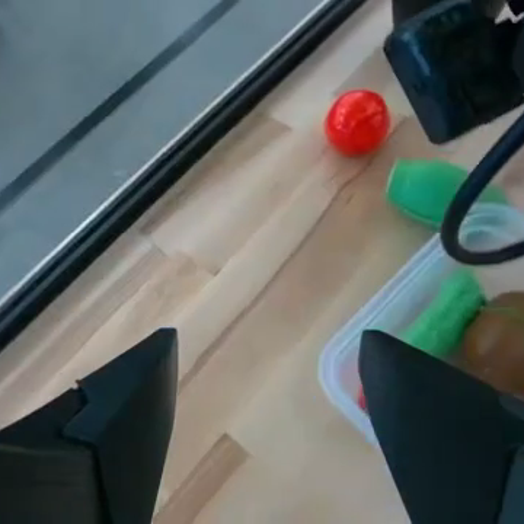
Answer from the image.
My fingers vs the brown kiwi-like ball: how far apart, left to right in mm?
right by 159
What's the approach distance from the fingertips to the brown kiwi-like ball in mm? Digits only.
147
